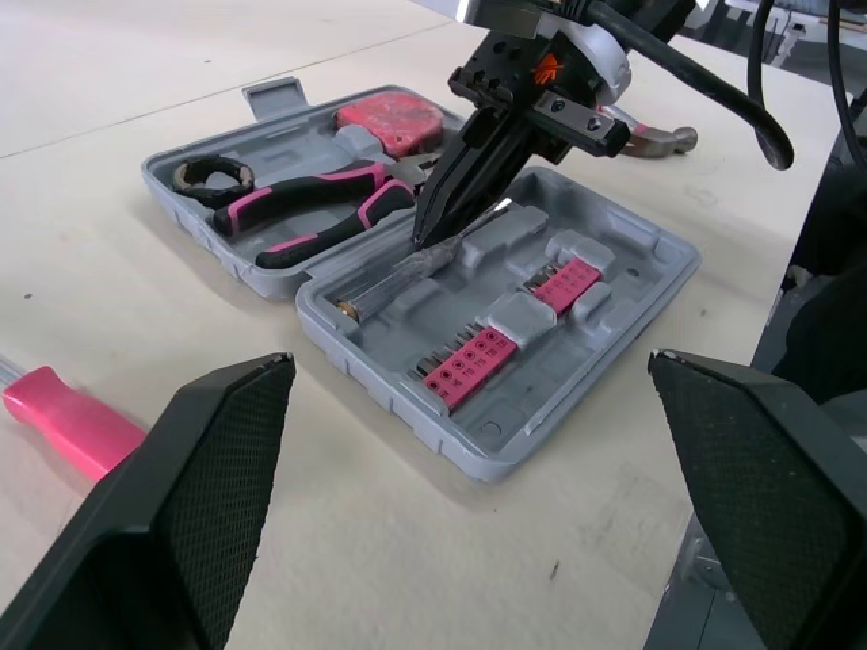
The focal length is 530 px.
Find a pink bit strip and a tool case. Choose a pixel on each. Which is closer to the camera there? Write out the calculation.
Pink bit strip: at (477, 362), depth ≈ 21.8 cm
Tool case: at (558, 222), depth ≈ 31.9 cm
Compare the depths: 21.8 < 31.9
Closer: pink bit strip
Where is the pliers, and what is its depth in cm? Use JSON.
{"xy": [389, 186], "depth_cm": 29.5}
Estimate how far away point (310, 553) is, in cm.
17.6
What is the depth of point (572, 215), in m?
0.323
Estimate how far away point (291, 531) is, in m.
0.180
